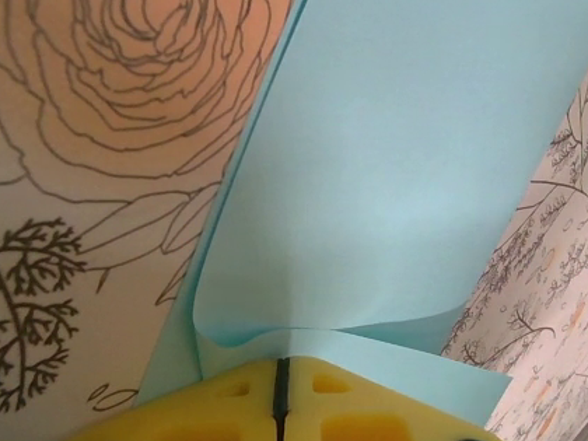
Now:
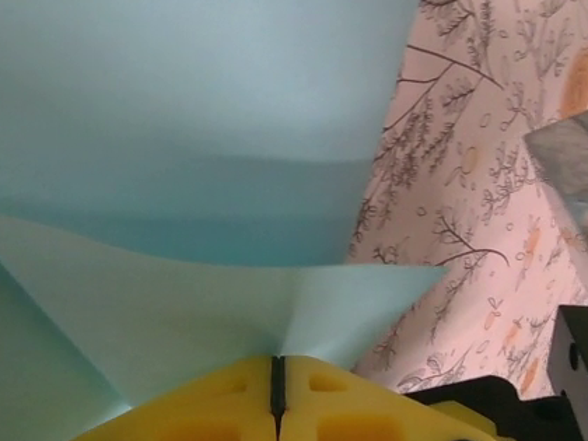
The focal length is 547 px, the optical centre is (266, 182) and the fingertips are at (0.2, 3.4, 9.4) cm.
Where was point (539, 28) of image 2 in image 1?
out of view
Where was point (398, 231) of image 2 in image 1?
[483, 328]
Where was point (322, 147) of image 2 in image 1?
[445, 261]
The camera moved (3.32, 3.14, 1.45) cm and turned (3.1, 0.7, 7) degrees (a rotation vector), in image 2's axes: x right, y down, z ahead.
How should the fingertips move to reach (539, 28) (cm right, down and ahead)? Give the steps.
In image 1: out of view, so can't triangulate
Depth by eye ≈ 18.3 cm
Right of the camera = (x - centre x) · depth / focal length = (539 - 266) · 18.3 / 547 = 9.1 cm
Down from the camera = (y - centre y) · depth / focal length = (28 - 182) · 18.3 / 547 = -5.2 cm
Offset = (right, down, depth) - fingertips = (9.1, -5.2, 18.3) - (0.2, 3.4, 9.4) = (8.9, -8.6, 8.9) cm
Between the fingers? no
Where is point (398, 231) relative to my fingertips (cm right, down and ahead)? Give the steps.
In image 1: (483, 328)
Lens distortion: small
With the camera's turn undone = (483, 328) rotated by (-3.1, -0.7, -7) degrees = (497, 332)
Shift in y = 332 - 231 = 101 px
Pixels from centre = 332 - 182 = 150 px
Depth = (focal length · move down - pixels from centre · move ahead) / shift = (547 · 3.14 - 150 · 1.45) / 101 = (1717.58 - 217.5) / 101 = 1500.08 / 101 = 14.9 cm
Right of the camera = (x - centre x) · depth / focal length = (398 - 266) · 14.9 / 547 = 3.6 cm
Down from the camera = (y - centre y) · depth / focal length = (231 - 182) · 14.9 / 547 = 1.3 cm
Offset = (right, down, depth) - fingertips = (3.6, 1.3, 14.9) - (0.2, 3.4, 9.4) = (3.4, -2.1, 5.5) cm
Between the fingers? no
